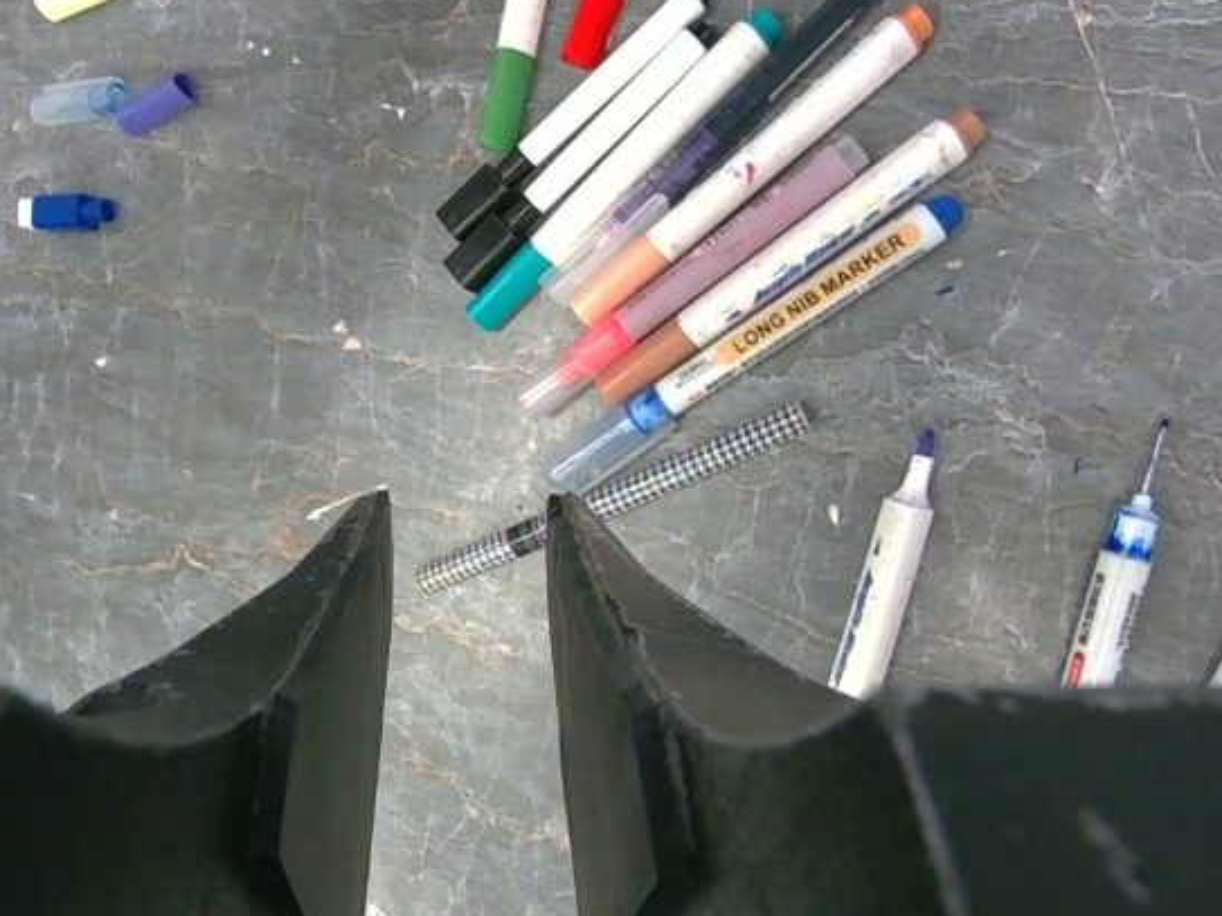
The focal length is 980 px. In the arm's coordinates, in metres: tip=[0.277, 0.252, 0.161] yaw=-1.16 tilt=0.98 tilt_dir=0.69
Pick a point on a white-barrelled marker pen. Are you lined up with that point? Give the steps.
White-barrelled marker pen: at (903, 518)
Where the gripper would land if lowered straight down: (666, 479)
Offset right in the picture ≈ 0.065 m
Offset up in the picture ≈ -0.010 m
Picture right, in the arm's axes = (cos(yaw), sin(yaw)) = (cos(-1.16), sin(-1.16)) = (0.399, -0.917)
Picture up, in the arm's axes = (-sin(yaw), cos(yaw)) = (0.917, 0.399)
Move = offset right × picture right + offset up × picture up = 0.065 × (0.399, -0.917) + (-0.010) × (0.917, 0.399) = (0.017, -0.064) m
New position = tip + move = (0.277, 0.252) + (0.017, -0.064) = (0.294, 0.188) m
Distance to move = √(0.017² + (-0.064)²) = 0.066 m
Lined up (within 0.02 m)? 0.066 ≥ 0.02, so no
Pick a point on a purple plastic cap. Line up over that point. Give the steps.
Purple plastic cap: at (169, 97)
Where the gripper would land if lowered straight down: (666, 479)
Offset right in the picture ≈ -0.176 m
Offset up in the picture ≈ 0.134 m
Picture right, in the arm's axes = (cos(yaw), sin(yaw)) = (cos(-1.16), sin(-1.16)) = (0.399, -0.917)
Picture up, in the arm's axes = (-sin(yaw), cos(yaw)) = (0.917, 0.399)
Move = offset right × picture right + offset up × picture up = -0.176 × (0.399, -0.917) + 0.134 × (0.917, 0.399) = (0.053, 0.215) m
New position = tip + move = (0.277, 0.252) + (0.053, 0.215) = (0.330, 0.467) m
Distance to move = √(0.053² + 0.215²) = 0.221 m
Lined up already (within 0.02 m)? 0.221 ≥ 0.02, so no
